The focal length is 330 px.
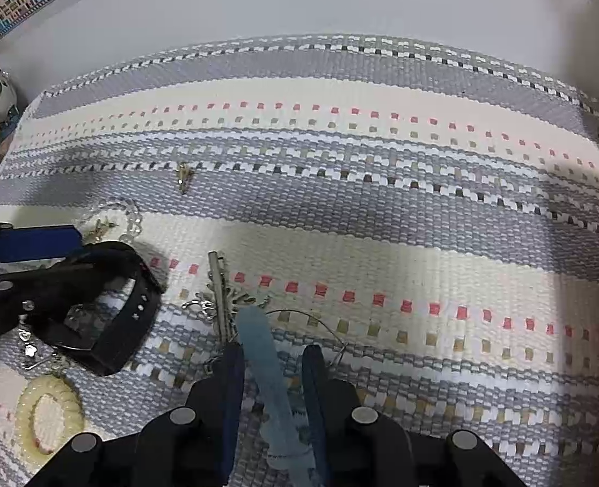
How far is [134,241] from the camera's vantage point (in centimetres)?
17.7

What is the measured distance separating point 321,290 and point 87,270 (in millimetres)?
115

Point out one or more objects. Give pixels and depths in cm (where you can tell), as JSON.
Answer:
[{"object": "long silver clip", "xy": [218, 288], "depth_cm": 15.1}, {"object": "watch", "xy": [119, 310]}, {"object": "cream spiral hair tie", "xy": [49, 417]}]

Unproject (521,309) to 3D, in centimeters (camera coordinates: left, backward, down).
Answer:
(-10.8, -13.1, 2.9)

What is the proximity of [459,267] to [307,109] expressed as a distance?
0.459 feet

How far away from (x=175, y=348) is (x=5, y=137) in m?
0.474

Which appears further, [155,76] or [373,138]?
[155,76]

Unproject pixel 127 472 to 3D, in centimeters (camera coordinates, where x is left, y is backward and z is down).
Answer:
(4.0, -5.6, 5.3)

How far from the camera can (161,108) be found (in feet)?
0.780

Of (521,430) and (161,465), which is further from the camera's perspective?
(521,430)

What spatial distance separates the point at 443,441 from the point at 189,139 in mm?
224

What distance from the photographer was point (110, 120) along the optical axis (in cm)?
24.6

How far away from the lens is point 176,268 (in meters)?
0.164

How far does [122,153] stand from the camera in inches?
8.78

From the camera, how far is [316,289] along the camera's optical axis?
15.1cm

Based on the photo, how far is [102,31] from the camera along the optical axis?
0.257 m

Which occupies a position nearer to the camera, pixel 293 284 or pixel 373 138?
pixel 293 284

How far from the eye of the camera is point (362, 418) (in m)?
0.075
